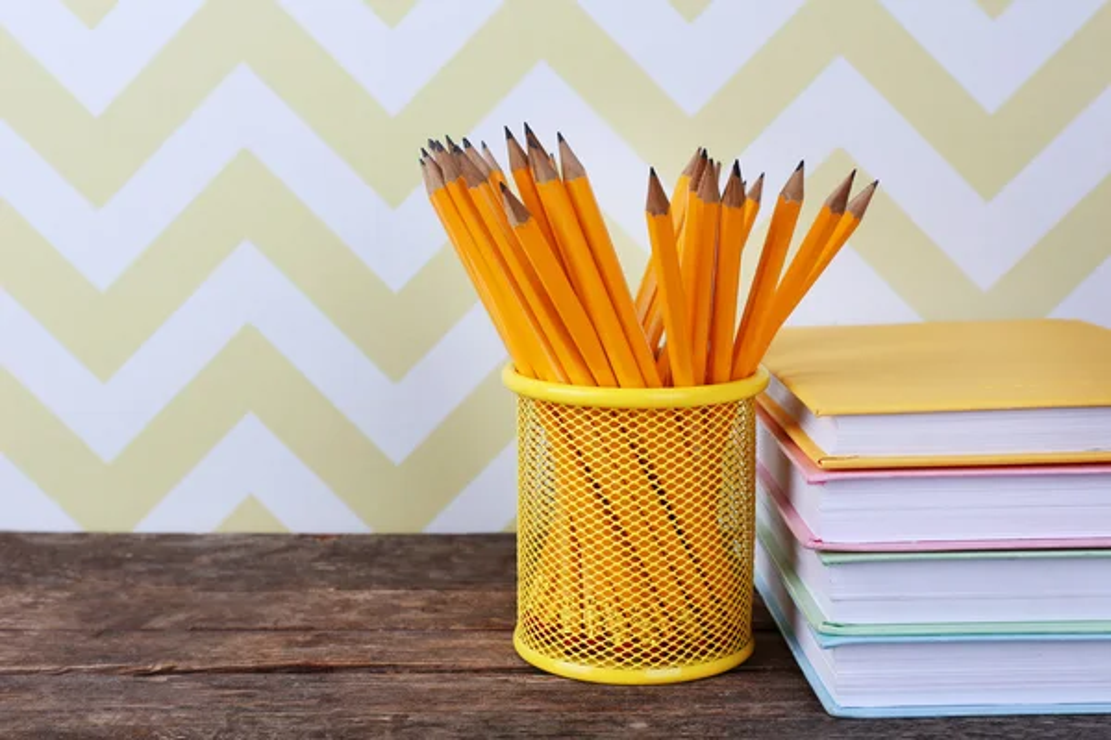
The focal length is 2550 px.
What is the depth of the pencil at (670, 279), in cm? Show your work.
Edges: (651, 172), (687, 386)
True size parallel to the image plane ≈ 7.0 cm
Size in pixels = √((687 − 651)² + (386 − 172)²) = 217 px
Distance = focal length × true size / size in pixels = 2550 × 7.0 / 217 = 82.3 cm
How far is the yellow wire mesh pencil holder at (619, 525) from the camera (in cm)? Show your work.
Edges: (633, 389), (633, 684)
True size parallel to the image plane ≈ 9.9 cm
Size in pixels = 684 − 389 = 295 px
Distance = focal length × true size / size in pixels = 2550 × 9.9 / 295 = 85.6 cm
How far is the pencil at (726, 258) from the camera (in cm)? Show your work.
Edges: (736, 160), (719, 384)
True size parallel to the image plane ≈ 7.3 cm
Size in pixels = √((736 − 719)² + (384 − 160)²) = 225 px
Distance = focal length × true size / size in pixels = 2550 × 7.3 / 225 = 82.7 cm
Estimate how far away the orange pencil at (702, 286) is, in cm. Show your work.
Edges: (709, 159), (694, 383)
True size parallel to the image plane ≈ 7.3 cm
Size in pixels = √((709 − 694)² + (383 − 159)²) = 225 px
Distance = focal length × true size / size in pixels = 2550 × 7.3 / 225 = 82.7 cm
